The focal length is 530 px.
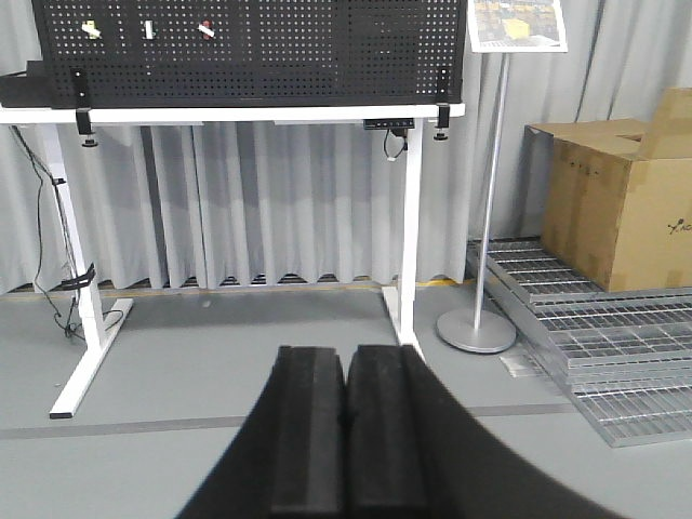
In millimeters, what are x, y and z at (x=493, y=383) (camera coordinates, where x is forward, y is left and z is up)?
(1681, -457, -438)

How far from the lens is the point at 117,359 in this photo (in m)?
1.79

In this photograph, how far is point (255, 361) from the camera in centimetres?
177.8

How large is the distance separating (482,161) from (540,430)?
3.736 feet

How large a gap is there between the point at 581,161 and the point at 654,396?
0.79 meters

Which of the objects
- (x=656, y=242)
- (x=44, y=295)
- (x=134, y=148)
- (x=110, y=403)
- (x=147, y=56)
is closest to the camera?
(x=147, y=56)

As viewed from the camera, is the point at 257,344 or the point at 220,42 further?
the point at 257,344

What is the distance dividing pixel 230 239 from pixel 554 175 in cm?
128.2

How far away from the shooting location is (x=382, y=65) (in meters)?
1.32

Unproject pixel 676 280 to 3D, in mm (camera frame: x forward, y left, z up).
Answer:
(1776, -1077, -125)

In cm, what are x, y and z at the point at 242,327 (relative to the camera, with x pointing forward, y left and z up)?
(198.3, 38.1, -31.2)

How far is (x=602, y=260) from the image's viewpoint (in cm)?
178.7

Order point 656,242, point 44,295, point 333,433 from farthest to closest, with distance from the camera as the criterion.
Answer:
point 44,295 > point 656,242 > point 333,433

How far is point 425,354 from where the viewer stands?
72.09 inches

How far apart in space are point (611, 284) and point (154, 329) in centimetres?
158.1

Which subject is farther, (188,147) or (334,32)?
(188,147)

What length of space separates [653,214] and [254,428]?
1851 mm

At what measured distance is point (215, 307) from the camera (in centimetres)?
211.9

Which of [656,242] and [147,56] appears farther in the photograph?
[656,242]

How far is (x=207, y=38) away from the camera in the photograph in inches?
49.45

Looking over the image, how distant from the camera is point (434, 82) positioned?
1349 mm

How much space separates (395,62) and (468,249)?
1141 mm

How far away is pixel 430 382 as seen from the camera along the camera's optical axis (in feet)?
0.34
